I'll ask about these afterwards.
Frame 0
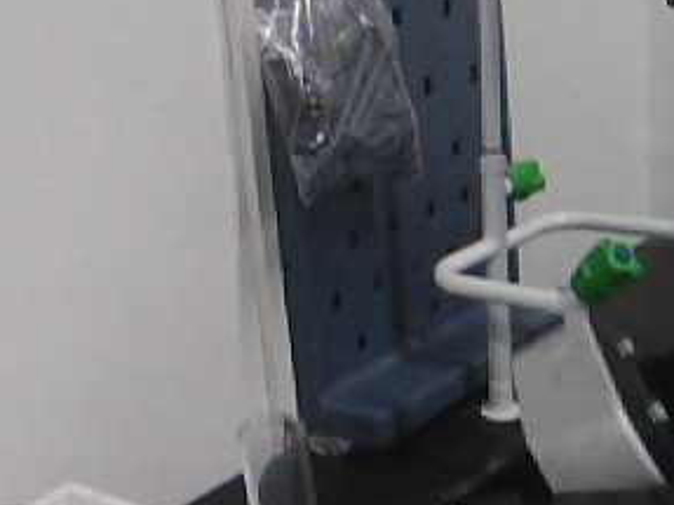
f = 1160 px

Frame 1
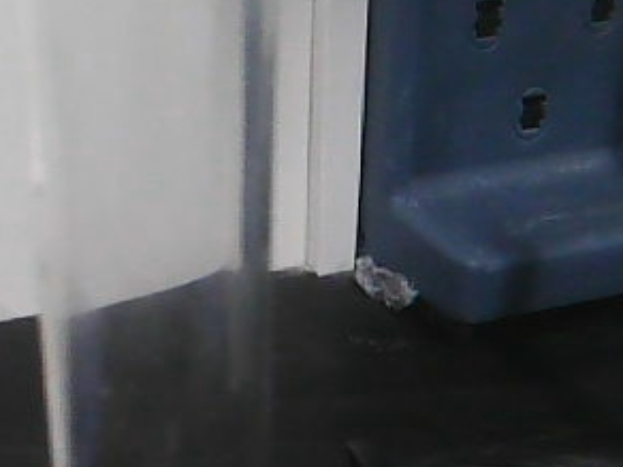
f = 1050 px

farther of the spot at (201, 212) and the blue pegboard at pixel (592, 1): the blue pegboard at pixel (592, 1)
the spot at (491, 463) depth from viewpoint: 0.457 m
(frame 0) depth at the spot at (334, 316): 1.170 m
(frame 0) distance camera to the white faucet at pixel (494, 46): 1.105 m
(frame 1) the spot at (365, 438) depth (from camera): 0.473 m
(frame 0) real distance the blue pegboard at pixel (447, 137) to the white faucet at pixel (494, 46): 0.199 m
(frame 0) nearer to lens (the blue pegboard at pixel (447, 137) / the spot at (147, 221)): the spot at (147, 221)
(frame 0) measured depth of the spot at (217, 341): 1.084 m
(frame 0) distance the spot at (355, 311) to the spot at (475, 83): 0.318 m
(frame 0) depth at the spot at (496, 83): 1.120 m
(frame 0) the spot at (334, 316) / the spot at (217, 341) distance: 0.141 m
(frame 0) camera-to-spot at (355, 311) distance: 1.198 m
